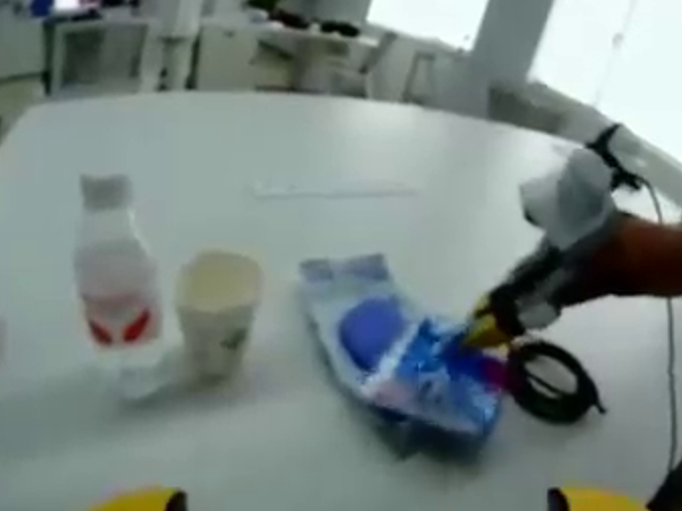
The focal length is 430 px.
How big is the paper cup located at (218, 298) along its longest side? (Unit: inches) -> around 3.9in
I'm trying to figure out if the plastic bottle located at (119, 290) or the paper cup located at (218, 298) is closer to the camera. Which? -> The plastic bottle.
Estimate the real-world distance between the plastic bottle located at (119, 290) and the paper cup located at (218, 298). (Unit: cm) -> I get 8.6cm.
